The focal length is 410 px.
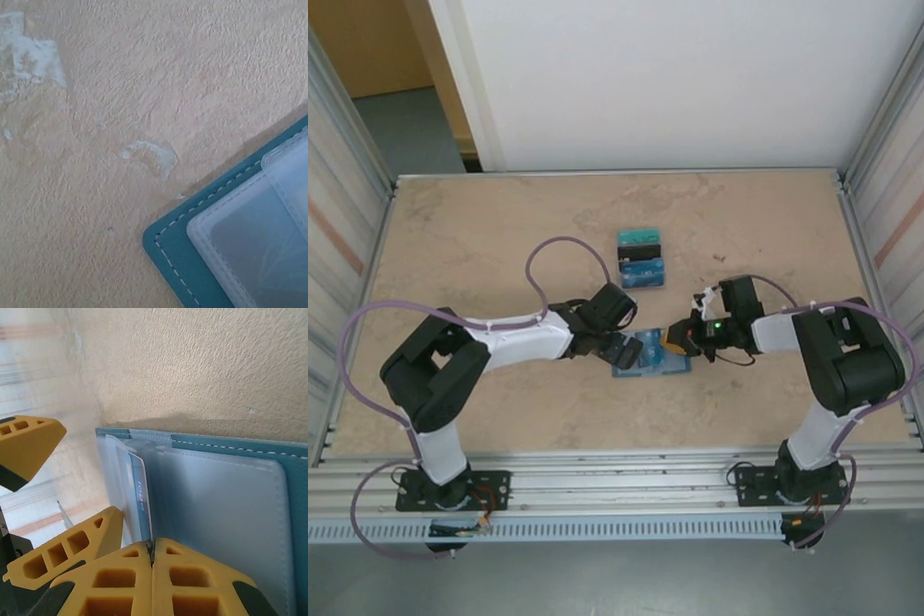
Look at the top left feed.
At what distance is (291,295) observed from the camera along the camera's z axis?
0.316 ft

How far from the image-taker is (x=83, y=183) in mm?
111

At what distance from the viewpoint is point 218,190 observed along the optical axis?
0.106 meters

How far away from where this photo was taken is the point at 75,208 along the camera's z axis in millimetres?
111

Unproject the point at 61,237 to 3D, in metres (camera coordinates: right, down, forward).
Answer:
(-0.025, 0.023, 0.111)

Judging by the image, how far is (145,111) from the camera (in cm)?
11.1

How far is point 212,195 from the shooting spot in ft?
0.345

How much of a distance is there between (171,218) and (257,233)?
0.022m

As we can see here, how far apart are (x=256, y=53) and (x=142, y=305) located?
74 mm

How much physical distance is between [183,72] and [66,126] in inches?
1.38

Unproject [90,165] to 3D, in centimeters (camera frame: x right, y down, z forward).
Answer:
(-1.7, 0.3, 11.2)

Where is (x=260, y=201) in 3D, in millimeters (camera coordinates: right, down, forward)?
(27, 12, 100)

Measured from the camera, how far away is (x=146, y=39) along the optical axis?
0.112 m

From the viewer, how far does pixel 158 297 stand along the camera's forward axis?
107mm

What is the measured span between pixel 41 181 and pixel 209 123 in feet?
0.159

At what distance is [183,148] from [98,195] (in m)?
0.026

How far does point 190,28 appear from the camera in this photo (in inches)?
4.38
